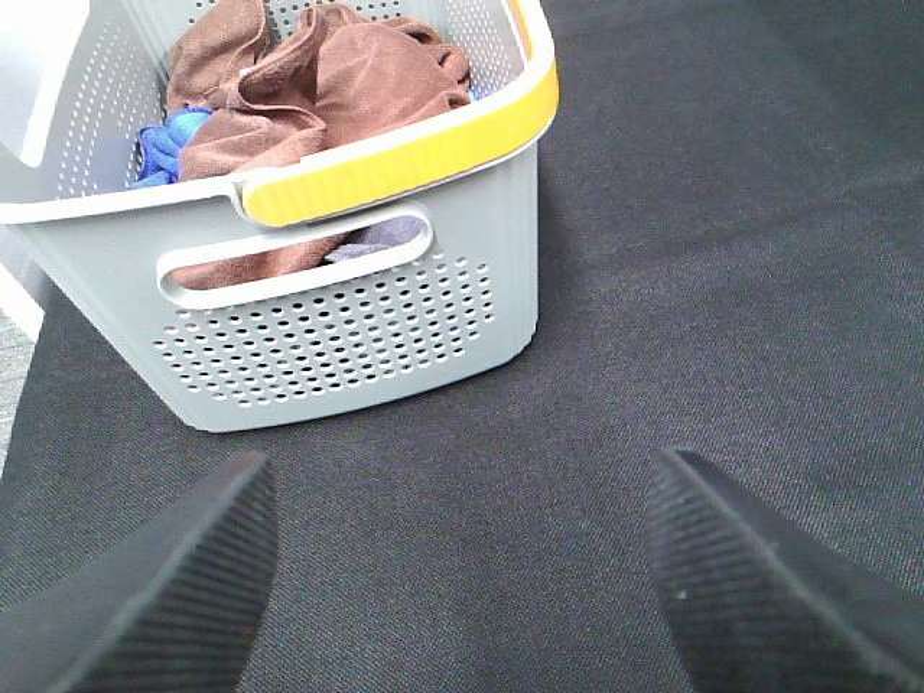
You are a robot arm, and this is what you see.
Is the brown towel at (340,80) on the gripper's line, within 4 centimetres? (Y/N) N
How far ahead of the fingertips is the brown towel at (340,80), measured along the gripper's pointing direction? 42.9 centimetres
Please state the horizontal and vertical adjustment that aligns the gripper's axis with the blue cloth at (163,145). 19.4 centimetres to the left and 0.7 centimetres up
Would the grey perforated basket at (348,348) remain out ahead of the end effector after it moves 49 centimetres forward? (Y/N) N
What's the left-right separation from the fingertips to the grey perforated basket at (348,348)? 5.5 centimetres to the left
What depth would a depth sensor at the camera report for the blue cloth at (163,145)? 48.5 centimetres
